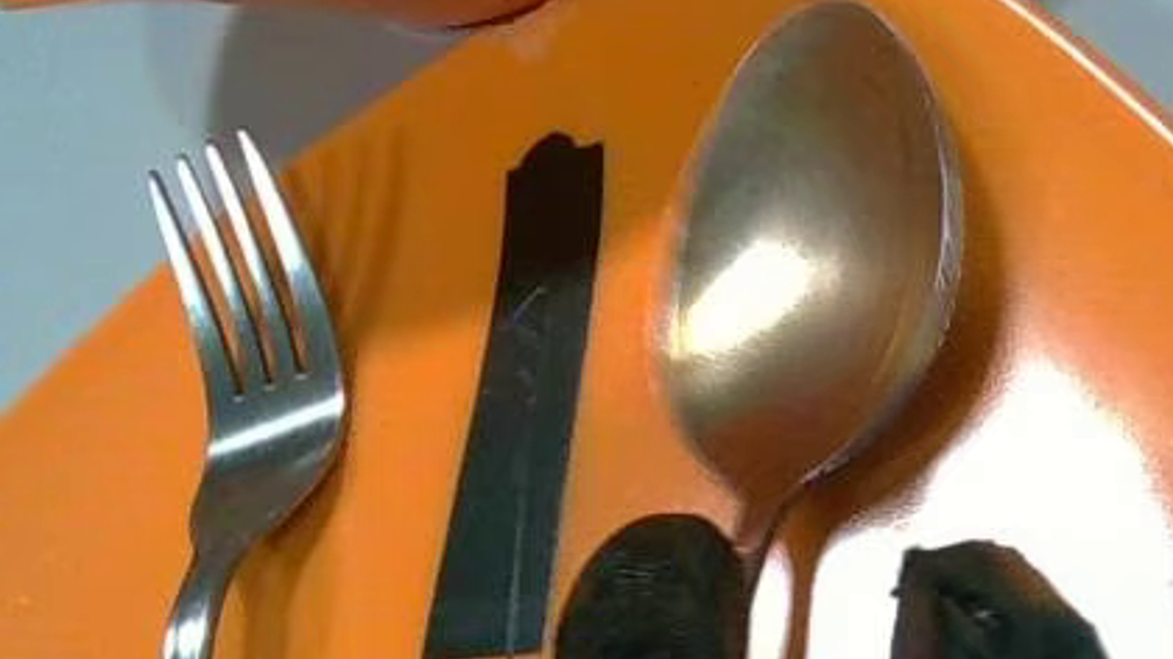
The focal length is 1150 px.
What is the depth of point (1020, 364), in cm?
11.0
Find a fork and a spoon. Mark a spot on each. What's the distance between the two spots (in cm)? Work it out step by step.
Fork: at (213, 540), depth ≈ 15.5 cm
Spoon: at (805, 263), depth ≈ 11.2 cm
Gap across the image ≈ 8.2 cm
Depth gap = 15.5 - 11.2 = 4.3 cm
Total distance = √(gap across the image² + depth gap²) = √(8.2² + 4.3²) = 9.3 cm
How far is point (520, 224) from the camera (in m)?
0.154
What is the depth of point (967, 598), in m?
0.081
